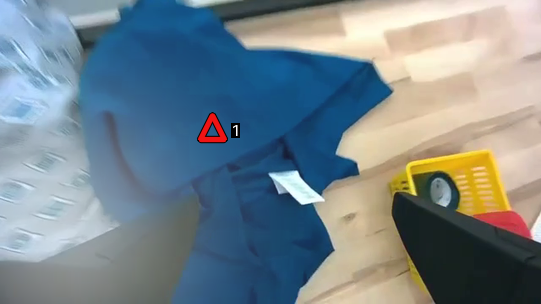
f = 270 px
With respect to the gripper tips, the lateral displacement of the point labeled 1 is 6.3 cm to the left.
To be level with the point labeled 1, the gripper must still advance 13.7 cm.
